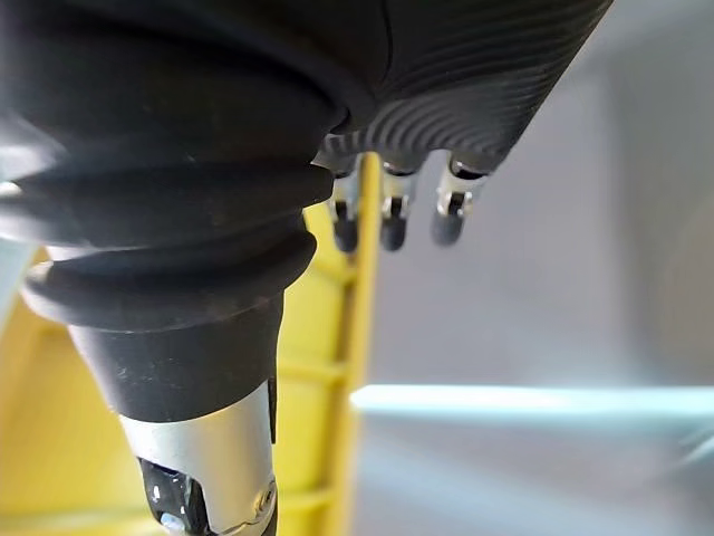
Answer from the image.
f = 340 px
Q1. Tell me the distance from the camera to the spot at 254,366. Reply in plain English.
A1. The range from the camera to the spot at 254,366 is 74 mm.

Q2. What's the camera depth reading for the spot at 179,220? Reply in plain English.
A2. The depth at the spot at 179,220 is 50 mm.

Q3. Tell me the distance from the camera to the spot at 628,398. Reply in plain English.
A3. The distance between the camera and the spot at 628,398 comes out to 604 mm.

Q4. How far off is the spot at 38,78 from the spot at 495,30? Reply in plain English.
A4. Going straight from the spot at 495,30 to the spot at 38,78 covers 66 mm.

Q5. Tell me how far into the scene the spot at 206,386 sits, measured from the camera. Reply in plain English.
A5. In this image, the depth of the spot at 206,386 is roughly 68 mm.

